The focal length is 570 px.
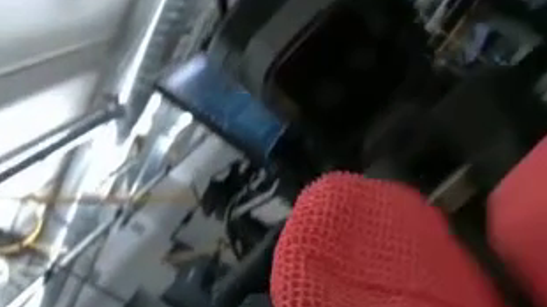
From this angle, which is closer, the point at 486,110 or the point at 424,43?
the point at 486,110

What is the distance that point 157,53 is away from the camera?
182.06 inches

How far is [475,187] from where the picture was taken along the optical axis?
19.2 centimetres

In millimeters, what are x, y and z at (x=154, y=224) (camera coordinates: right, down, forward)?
(-1060, 636, 4983)

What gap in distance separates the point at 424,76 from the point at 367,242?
0.120m

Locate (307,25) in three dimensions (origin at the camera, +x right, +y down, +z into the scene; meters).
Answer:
(0.011, -0.044, 0.207)

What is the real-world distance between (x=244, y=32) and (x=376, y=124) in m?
0.084

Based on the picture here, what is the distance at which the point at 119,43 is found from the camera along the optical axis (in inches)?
175.98

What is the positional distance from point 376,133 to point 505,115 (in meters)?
0.048

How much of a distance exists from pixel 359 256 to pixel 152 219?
504.8 centimetres

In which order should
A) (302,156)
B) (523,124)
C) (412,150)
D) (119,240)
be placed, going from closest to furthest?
(523,124), (412,150), (302,156), (119,240)

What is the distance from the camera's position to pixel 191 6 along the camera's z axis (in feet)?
15.003

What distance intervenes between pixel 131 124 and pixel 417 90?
15.520 ft

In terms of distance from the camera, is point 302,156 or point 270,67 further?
point 302,156

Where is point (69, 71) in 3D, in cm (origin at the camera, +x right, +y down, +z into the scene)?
(-146.3, -58.5, 407.7)

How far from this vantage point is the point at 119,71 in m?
4.564

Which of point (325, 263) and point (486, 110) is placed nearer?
point (325, 263)

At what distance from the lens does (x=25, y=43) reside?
343.5cm

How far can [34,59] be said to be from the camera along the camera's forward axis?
11.809 ft

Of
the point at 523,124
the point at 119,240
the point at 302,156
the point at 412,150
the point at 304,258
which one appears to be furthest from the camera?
the point at 119,240

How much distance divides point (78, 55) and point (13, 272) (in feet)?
5.523

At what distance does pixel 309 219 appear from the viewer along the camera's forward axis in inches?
4.34

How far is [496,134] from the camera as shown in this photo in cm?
17.2
